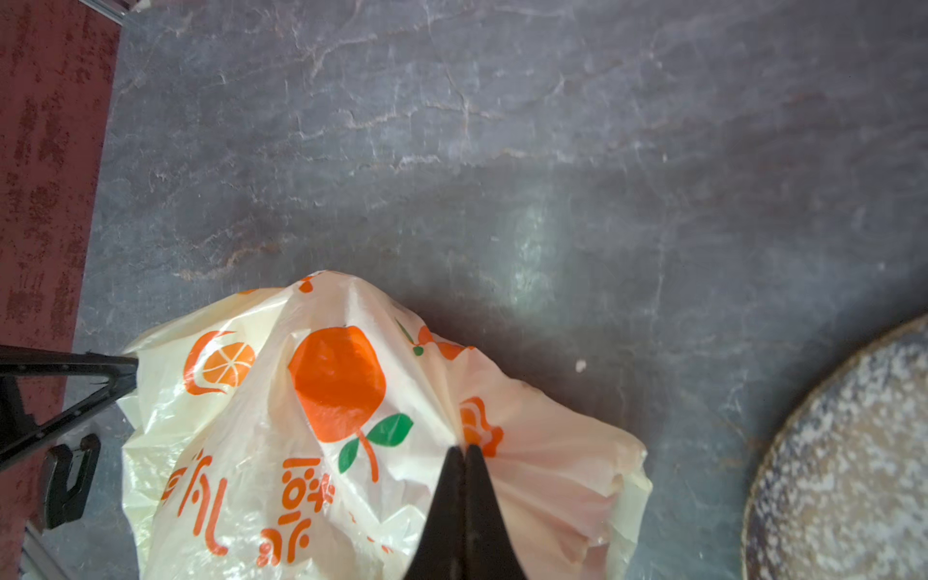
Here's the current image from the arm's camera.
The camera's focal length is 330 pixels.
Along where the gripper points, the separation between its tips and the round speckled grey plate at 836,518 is 3.1 cm.
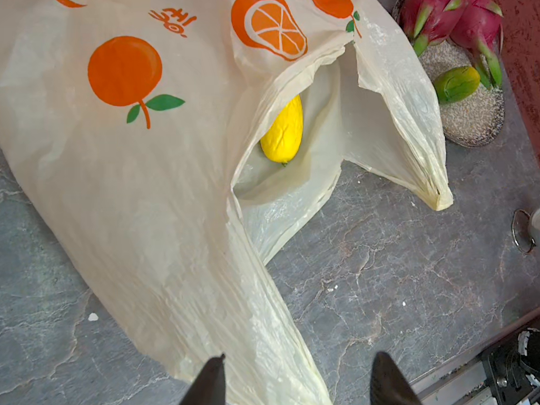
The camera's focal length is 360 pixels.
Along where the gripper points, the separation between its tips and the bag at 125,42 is 16.8 cm.
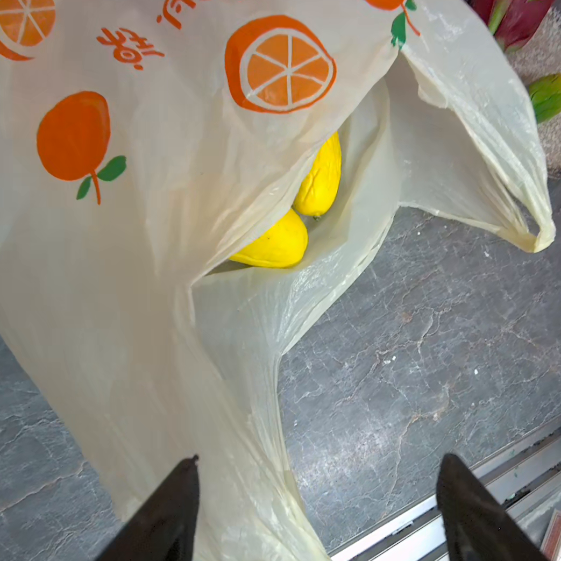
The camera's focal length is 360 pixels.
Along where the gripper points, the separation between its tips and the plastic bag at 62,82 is 13.3 cm.
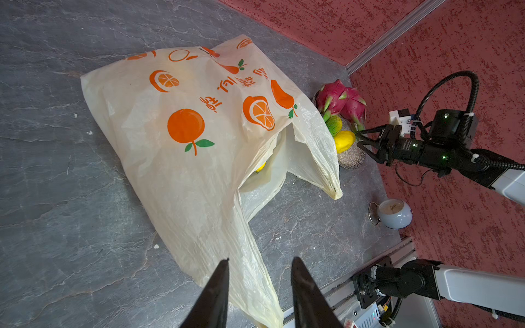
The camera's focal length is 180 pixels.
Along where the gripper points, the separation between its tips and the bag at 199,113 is 16.9 cm.
